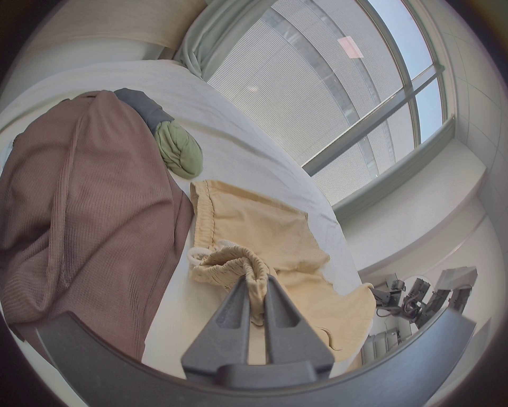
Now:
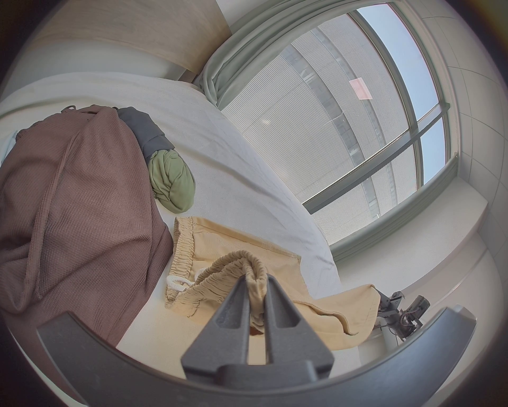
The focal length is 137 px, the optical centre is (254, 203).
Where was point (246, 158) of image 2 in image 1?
[241, 125]
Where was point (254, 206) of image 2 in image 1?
[258, 169]
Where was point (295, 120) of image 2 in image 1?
[285, 82]
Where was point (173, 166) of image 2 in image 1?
[178, 134]
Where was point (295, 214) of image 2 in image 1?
[296, 176]
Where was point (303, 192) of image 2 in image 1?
[301, 155]
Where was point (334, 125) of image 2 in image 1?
[326, 85]
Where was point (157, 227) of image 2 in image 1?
[175, 191]
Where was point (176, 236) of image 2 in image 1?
[195, 199]
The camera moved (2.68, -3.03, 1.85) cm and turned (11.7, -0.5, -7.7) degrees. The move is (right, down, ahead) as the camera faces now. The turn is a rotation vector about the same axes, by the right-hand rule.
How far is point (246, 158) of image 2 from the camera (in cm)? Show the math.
Match in image 1: (241, 125)
Lens distortion: too large to triangulate
Depth ≈ 72.1 cm
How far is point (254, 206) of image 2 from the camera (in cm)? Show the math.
Match in image 1: (258, 169)
Lens distortion: small
Corrected for the turn = (258, 169) rotated by (-11.7, 0.5, 7.7) degrees = (262, 198)
Shift in x = 262 - 254 = 8 px, too small to triangulate
Depth ≈ 48.8 cm
